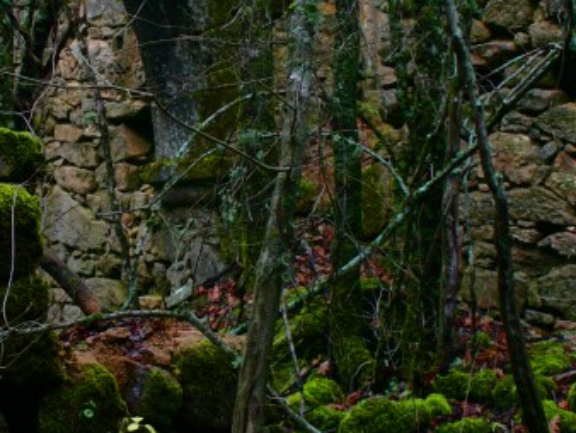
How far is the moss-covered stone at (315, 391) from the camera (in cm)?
534.8
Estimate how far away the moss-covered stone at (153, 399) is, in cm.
352.5
